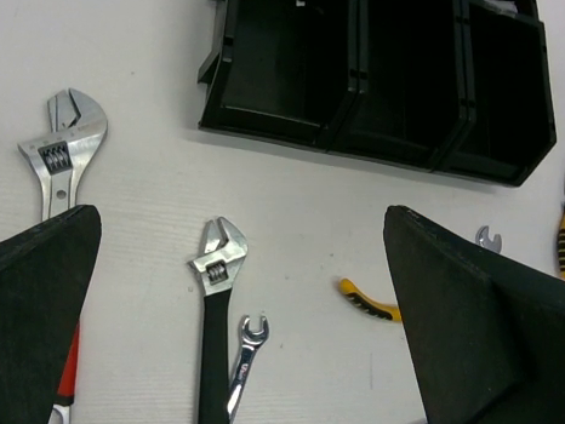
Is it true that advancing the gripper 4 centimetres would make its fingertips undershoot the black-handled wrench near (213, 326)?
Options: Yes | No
Yes
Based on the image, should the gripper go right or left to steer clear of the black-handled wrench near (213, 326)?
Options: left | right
right
